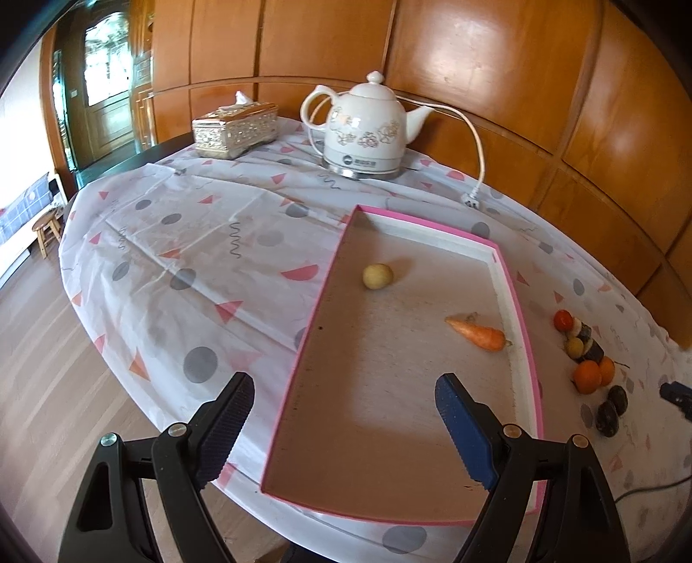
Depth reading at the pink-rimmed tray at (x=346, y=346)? 20.9 centimetres
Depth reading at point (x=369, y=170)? 41.8 centimetres
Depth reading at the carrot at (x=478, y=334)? 21.7 centimetres
